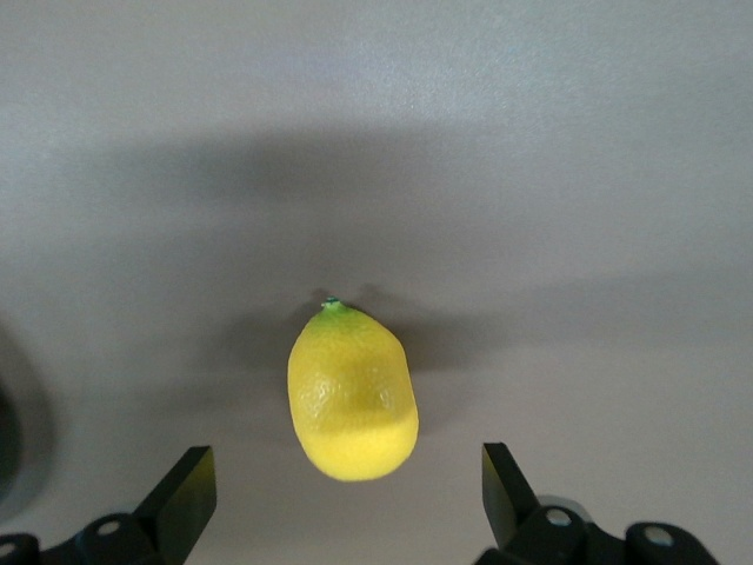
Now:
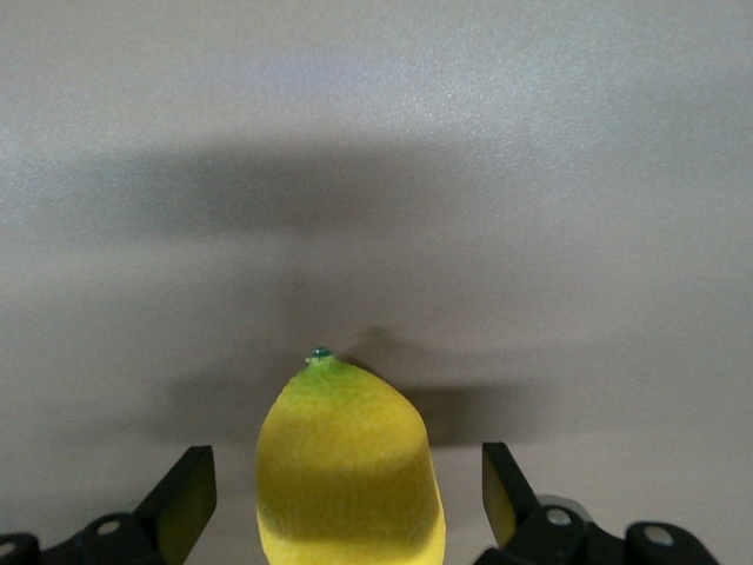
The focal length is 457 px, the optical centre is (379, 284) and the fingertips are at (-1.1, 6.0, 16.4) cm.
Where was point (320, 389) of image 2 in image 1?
[332, 322]
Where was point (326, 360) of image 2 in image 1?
[335, 305]
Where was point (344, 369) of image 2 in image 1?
[348, 310]
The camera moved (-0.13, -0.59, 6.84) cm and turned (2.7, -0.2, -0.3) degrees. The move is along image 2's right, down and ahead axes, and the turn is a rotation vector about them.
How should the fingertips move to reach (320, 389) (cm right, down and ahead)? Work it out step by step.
In image 1: (332, 322)
Lens distortion: small
With the camera's turn undone = (332, 322) rotated by (-2.7, 0.2, 0.3) degrees = (333, 344)
Shift in y = 344 − 389 = -45 px
Pixels from centre = 344 − 284 = 60 px
Depth = (focal length × move down − pixels from centre × move ahead) / shift = (457 × (-0.59) − 60 × 6.84) / (-45) = (-269.63 − 410.4) / (-45) = -680.03 / (-45) = 15.1 cm
Right of the camera = (x − centre x) × depth / focal length = (320 − 379) × 15.1 / 457 = -1.9 cm
Down from the camera = (y − centre y) × depth / focal length = (389 − 284) × 15.1 / 457 = 3.5 cm
Offset = (right, down, depth) − fingertips = (-1.9, 3.5, 15.1) − (-1.1, 6.0, 16.4) = (-0.8, -2.5, -1.3) cm
Between the fingers? no
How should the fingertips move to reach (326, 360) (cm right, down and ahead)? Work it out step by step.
In image 1: (335, 305)
Lens distortion: small
With the camera's turn undone = (335, 305) rotated by (-2.7, 0.2, 0.3) degrees = (336, 326)
Shift in y = 326 − 360 = -34 px
Pixels from centre = 326 − 284 = 42 px
Depth = (focal length × move down − pixels from centre × move ahead) / shift = (457 × (-0.59) − 42 × 6.84) / (-34) = (-269.63 − 287.28) / (-34) = -556.91 / (-34) = 16.4 cm
Right of the camera = (x − centre x) × depth / focal length = (326 − 379) × 16.4 / 457 = -1.9 cm
Down from the camera = (y − centre y) × depth / focal length = (360 − 284) × 16.4 / 457 = 2.7 cm
Offset = (right, down, depth) − fingertips = (-1.9, 2.7, 16.4) − (-1.1, 6.0, 16.4) = (-0.8, -3.3, 0.0) cm
Between the fingers? no
